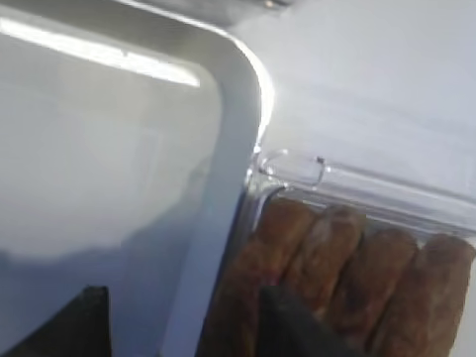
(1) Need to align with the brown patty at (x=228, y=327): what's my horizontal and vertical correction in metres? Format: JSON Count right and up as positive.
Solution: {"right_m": 0.013, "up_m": -0.015}
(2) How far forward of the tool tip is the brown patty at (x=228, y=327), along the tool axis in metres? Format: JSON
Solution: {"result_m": 0.019}
